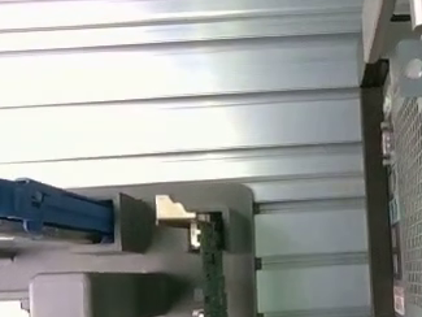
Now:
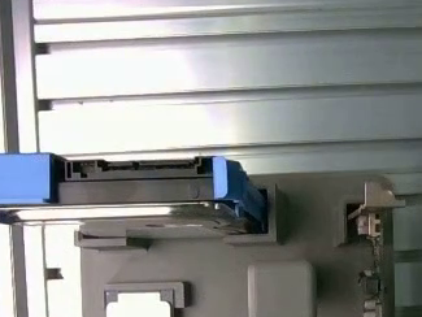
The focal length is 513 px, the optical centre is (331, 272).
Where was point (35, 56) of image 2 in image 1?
out of view
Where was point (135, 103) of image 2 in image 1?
[4, 115]
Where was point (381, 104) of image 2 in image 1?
[242, 114]
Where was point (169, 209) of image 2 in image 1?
out of view
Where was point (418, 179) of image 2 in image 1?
[280, 187]
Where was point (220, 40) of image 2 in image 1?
[85, 53]
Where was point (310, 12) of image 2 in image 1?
[173, 24]
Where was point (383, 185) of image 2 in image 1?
[244, 193]
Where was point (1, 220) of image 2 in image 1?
out of view
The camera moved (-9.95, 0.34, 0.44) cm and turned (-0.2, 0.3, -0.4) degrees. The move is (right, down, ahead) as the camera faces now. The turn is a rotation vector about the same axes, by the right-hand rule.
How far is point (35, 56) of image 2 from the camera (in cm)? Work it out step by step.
Match in image 1: out of view, so can't triangulate
Estimated depth ≈ 36.2 cm
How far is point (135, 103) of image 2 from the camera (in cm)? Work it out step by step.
Match in image 1: (4, 115)
Lens distortion: too large to triangulate
Estimated depth ≈ 36.2 cm
